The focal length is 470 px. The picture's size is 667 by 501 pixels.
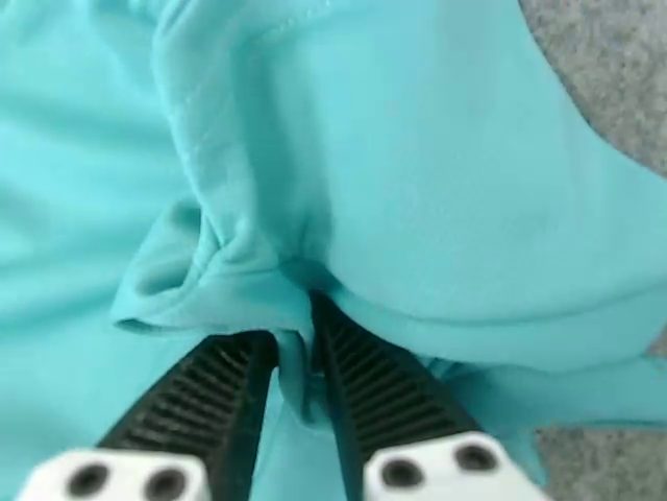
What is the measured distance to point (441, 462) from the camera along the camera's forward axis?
73 millimetres

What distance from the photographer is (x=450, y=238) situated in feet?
0.394

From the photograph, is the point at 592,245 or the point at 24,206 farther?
the point at 24,206

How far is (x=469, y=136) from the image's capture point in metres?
0.121

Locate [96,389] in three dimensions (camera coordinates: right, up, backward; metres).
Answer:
(-0.070, -0.044, -0.145)

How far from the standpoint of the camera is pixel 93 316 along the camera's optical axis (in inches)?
5.72

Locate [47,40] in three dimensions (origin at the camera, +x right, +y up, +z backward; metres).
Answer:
(-0.083, 0.060, -0.139)

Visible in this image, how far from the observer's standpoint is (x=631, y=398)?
0.390 feet

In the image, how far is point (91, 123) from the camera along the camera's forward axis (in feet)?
0.460

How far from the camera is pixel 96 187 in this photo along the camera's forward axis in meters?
0.143

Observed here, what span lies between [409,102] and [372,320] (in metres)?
0.057

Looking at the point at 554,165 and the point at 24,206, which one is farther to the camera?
the point at 24,206

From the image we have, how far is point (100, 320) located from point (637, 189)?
153 mm

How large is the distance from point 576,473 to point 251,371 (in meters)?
0.092

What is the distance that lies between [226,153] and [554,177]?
3.36 inches

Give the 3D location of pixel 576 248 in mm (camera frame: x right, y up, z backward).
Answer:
(61, -1, -116)

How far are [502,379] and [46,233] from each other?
138 mm

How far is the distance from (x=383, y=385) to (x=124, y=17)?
12.1 cm

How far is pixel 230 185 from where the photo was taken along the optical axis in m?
0.128

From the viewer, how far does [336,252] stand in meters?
0.131

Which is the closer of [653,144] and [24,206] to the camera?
[653,144]
